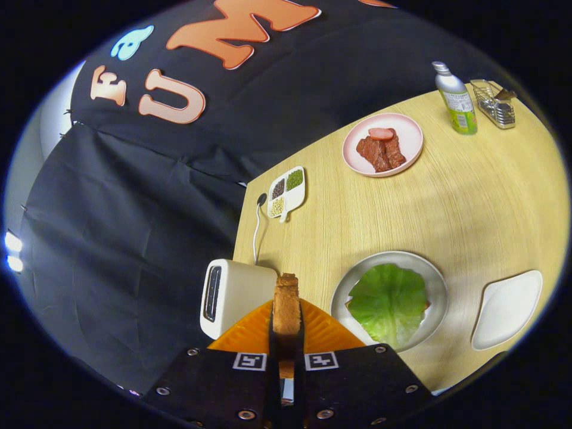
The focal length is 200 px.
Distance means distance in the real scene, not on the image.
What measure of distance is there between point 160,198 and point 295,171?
76.2cm

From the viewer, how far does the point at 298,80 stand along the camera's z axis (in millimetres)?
439

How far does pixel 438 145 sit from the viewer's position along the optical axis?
28.6 cm

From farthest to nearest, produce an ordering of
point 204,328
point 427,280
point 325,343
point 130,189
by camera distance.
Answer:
point 130,189
point 204,328
point 427,280
point 325,343

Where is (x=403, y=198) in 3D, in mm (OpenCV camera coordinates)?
(223, -38, 323)

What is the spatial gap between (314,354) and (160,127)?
40.17 inches

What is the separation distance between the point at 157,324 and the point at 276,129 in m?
1.17

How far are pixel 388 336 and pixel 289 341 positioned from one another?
9.58 inches

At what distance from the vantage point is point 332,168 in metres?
0.50

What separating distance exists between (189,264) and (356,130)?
3.208 feet

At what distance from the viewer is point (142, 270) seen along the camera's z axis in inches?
28.98

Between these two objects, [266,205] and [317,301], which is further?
[266,205]

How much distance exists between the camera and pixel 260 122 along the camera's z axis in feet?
2.15

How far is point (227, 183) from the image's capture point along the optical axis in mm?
1052

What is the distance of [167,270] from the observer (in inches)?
32.05

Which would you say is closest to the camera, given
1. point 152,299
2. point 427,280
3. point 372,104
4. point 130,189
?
point 427,280

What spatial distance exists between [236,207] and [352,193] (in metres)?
0.81

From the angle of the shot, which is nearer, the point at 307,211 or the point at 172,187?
the point at 307,211

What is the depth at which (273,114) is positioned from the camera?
0.60 m

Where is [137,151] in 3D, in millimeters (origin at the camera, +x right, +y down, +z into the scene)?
(-825, -414, 802)

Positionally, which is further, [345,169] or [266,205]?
[266,205]

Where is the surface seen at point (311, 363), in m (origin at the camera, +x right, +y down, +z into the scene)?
(0.011, 0.070, 0.057)

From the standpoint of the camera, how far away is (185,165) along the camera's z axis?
0.94m
